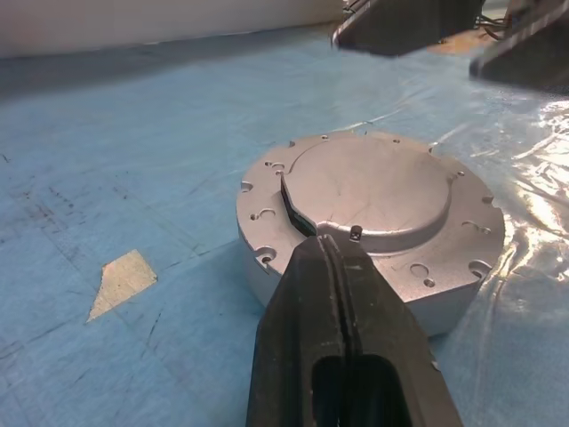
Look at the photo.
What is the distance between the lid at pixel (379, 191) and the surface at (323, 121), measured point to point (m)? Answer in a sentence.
Measured point to point, the lid at pixel (379, 191) and the surface at (323, 121) are 0.184 m apart.
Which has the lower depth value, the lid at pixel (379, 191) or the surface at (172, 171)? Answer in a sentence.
Comparing the lid at pixel (379, 191) with the surface at (172, 171), the nearer to the camera is the lid at pixel (379, 191).
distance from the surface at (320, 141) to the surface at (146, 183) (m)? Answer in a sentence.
The Euclidean distance from the surface at (320, 141) to the surface at (146, 183) measures 0.107 m.
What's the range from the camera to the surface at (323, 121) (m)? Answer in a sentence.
The surface at (323, 121) has a depth from the camera of 0.292 m.
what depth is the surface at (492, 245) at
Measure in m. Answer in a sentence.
Looking through the camera, the surface at (492, 245) is about 0.110 m away.
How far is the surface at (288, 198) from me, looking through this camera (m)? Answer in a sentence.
Measured from the camera, the surface at (288, 198) is 0.122 m away.
